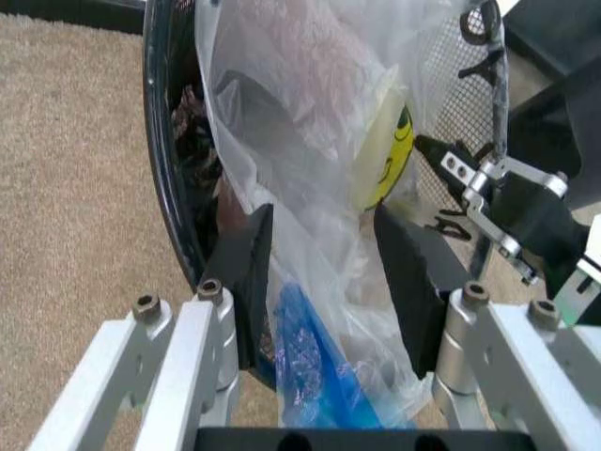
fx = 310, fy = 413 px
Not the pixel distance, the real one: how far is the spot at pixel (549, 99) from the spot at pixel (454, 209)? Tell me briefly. About 63.3 cm, straight-line.
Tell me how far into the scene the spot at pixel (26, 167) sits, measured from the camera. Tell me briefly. 38.2 cm.
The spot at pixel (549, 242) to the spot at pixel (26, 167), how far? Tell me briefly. About 53.6 cm, straight-line.
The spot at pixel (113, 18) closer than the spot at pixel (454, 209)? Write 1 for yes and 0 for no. 0
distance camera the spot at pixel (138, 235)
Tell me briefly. Around 42.0 cm.
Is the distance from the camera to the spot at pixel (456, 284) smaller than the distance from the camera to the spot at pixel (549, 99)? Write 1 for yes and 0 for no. 1
